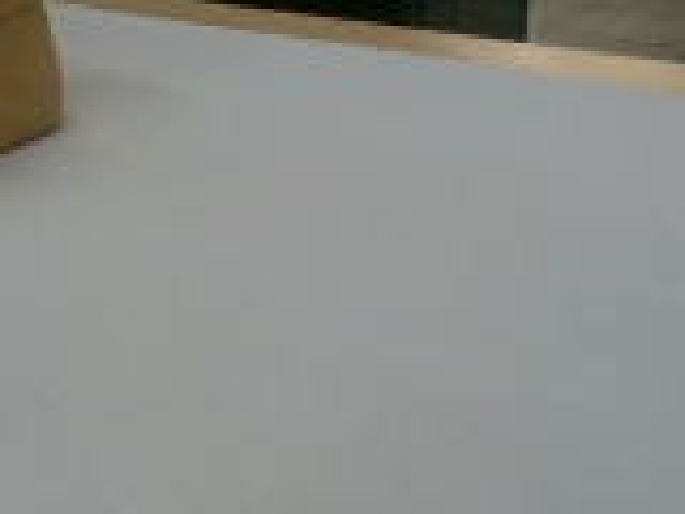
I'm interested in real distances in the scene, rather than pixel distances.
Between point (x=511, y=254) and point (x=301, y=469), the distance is 11.7 centimetres.
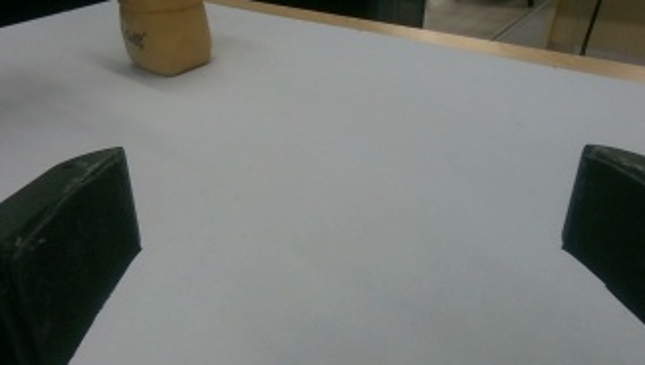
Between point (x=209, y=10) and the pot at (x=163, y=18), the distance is 22.9 centimetres.
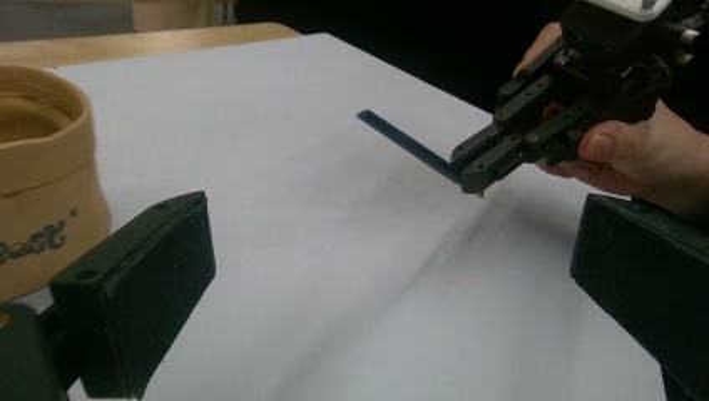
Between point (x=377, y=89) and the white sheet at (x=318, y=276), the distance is 31.5 centimetres.
